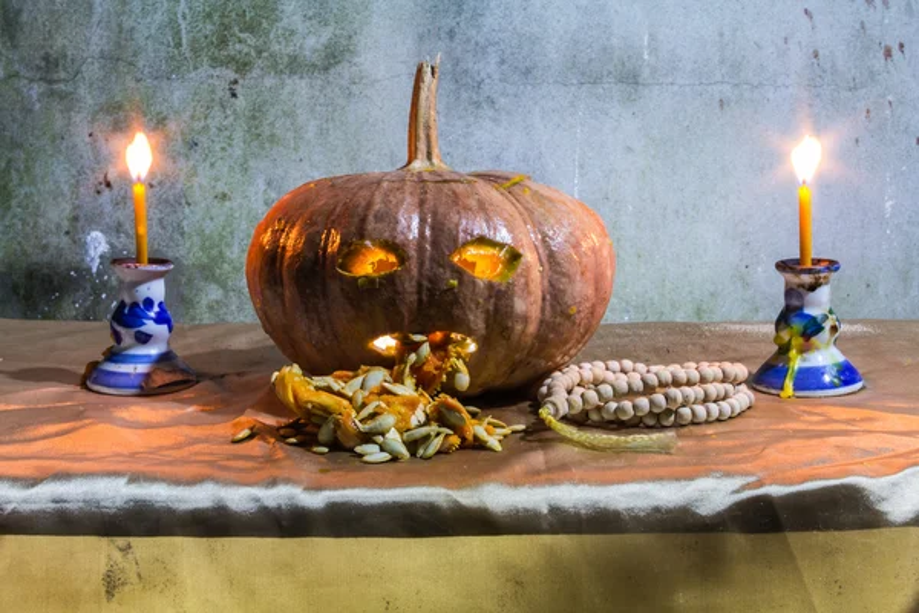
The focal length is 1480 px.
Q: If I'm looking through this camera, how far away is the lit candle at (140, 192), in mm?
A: 1027
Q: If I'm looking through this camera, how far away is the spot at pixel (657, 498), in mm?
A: 791
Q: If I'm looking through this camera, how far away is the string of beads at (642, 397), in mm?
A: 923
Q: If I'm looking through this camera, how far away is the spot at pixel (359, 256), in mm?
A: 933
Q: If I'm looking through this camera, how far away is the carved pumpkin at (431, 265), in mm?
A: 915
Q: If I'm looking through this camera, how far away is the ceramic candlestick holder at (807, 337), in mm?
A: 994
